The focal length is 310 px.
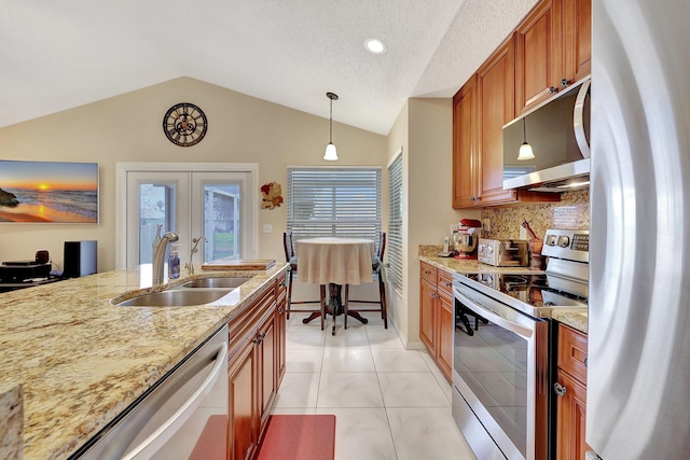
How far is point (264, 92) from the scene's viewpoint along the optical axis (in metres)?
3.91

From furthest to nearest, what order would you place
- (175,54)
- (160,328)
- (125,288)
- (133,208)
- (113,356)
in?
(133,208) > (175,54) > (125,288) > (160,328) > (113,356)

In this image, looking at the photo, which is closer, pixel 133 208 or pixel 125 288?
pixel 125 288

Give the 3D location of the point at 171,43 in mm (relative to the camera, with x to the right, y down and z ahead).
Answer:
(-1821, -1963, 3256)

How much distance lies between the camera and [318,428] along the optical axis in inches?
70.1

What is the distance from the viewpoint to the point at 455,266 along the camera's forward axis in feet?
6.92

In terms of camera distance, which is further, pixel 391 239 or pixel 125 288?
pixel 391 239

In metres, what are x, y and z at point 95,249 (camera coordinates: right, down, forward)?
(-3.28, 0.26, 4.07)

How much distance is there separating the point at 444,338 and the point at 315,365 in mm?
1079

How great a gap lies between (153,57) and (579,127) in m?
4.22

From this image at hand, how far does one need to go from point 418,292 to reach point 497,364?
4.88ft

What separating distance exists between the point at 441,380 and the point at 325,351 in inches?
41.6

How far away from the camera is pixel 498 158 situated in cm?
213

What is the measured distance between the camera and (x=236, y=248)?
4254 mm

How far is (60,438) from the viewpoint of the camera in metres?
0.39

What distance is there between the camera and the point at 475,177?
2.43 m

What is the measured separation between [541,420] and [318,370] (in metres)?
1.73

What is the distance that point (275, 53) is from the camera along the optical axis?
2867mm

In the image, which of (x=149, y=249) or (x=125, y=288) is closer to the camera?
(x=125, y=288)

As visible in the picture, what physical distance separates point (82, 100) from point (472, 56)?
185 inches

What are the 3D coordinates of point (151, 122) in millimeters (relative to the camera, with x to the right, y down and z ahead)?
(-2612, -1455, 4176)

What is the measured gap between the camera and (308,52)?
8.71 ft

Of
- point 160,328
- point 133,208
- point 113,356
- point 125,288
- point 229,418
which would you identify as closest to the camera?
point 113,356
